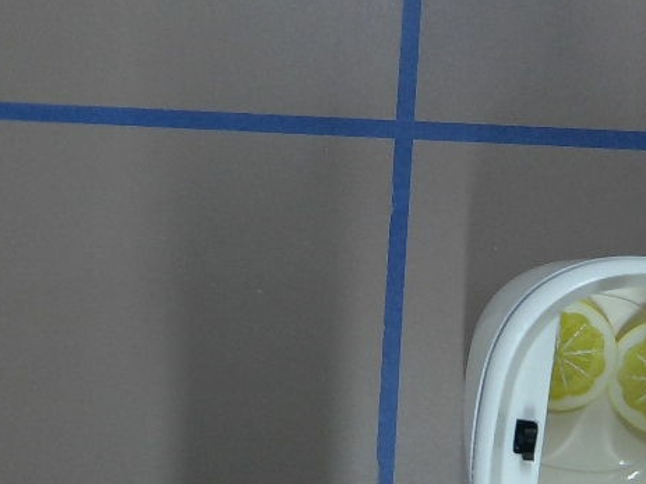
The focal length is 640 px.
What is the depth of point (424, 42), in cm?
35.4
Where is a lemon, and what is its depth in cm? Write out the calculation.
Pixel: (585, 345)
Edge pixels: (578, 407), (591, 306)
Size in pixels = √((591 − 578)² + (407 − 306)²) = 102 px
True size ≈ 5.4 cm
Distance from the camera = focal length × true size / size in pixels = 640 × 5.4 / 102 = 33.9 cm
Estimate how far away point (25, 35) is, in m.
0.360
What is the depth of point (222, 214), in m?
0.357
